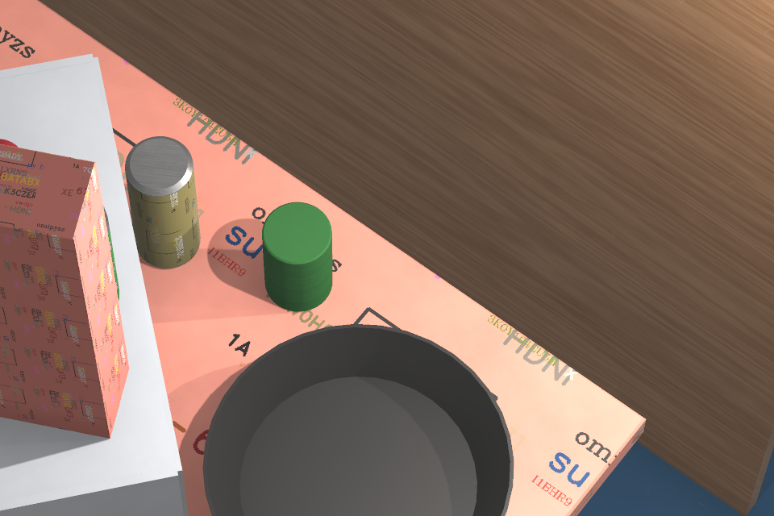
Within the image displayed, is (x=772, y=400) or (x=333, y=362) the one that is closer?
(x=333, y=362)

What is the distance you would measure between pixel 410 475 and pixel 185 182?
0.948 feet

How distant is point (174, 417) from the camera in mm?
2404

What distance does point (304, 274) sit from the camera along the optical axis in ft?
7.827

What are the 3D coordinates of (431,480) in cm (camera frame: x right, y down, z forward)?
(3.5, 17.4, 237.8)

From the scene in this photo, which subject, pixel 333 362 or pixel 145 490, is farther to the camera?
pixel 333 362

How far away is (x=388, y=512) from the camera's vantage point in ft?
7.760

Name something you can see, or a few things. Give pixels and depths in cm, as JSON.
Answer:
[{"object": "can", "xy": [163, 201], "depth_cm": 235.4}]

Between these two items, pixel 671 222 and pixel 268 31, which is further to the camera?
pixel 268 31

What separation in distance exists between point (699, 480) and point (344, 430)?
2.816 ft

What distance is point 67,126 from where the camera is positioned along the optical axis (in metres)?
2.180

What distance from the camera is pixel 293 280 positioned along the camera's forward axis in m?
2.395

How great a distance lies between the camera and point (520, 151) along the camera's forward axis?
9.372ft

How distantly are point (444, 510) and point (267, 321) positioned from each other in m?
0.217

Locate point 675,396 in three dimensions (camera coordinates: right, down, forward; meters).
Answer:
(0.290, 0.139, 3.049)

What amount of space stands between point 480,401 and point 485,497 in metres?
0.075

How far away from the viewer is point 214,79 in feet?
10.516

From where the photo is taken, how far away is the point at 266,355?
2.379m
